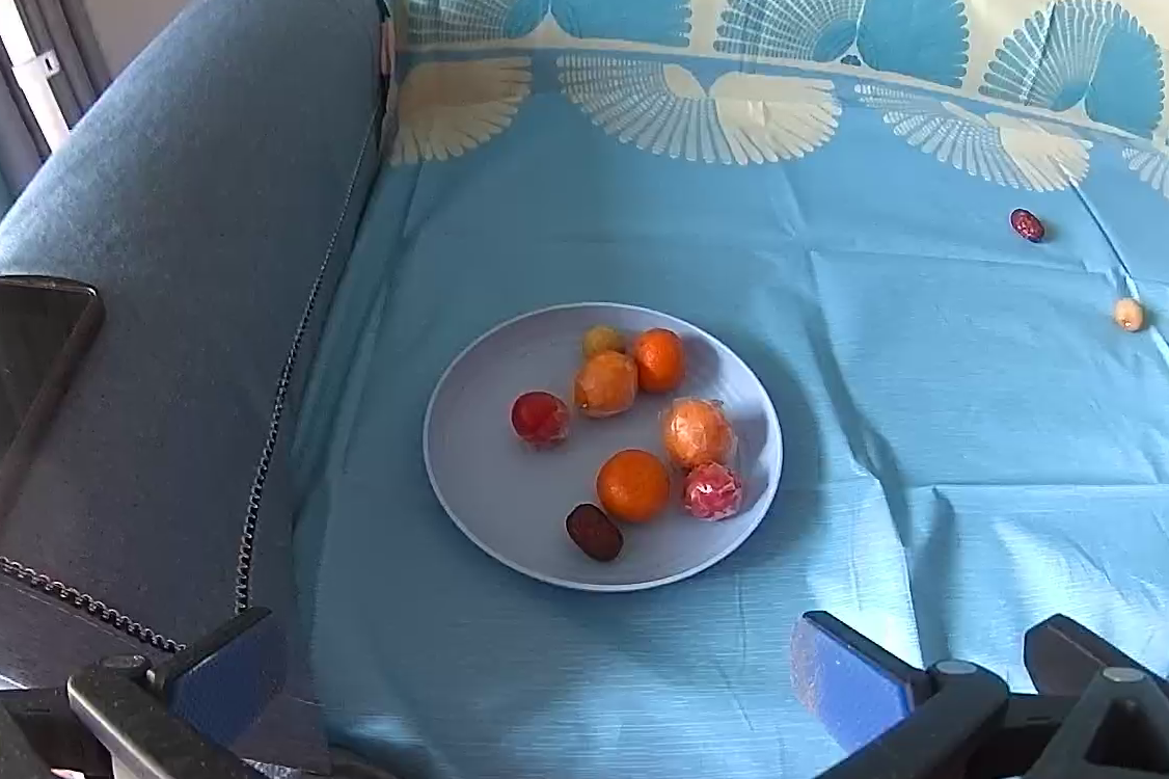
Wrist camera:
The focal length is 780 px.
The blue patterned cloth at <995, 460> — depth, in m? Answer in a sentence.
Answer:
Seen from the camera, the blue patterned cloth at <995, 460> lies at a depth of 0.424 metres.
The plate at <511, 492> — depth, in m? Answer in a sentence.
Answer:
Seen from the camera, the plate at <511, 492> lies at a depth of 0.410 metres.
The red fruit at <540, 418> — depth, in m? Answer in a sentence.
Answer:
Seen from the camera, the red fruit at <540, 418> lies at a depth of 0.421 metres.
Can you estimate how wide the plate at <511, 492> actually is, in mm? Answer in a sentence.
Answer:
The true width of the plate at <511, 492> is 196 millimetres.
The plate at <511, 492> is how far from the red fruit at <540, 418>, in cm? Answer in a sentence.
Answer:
The distance separating the red fruit at <540, 418> and the plate at <511, 492> is roughly 4.4 centimetres.
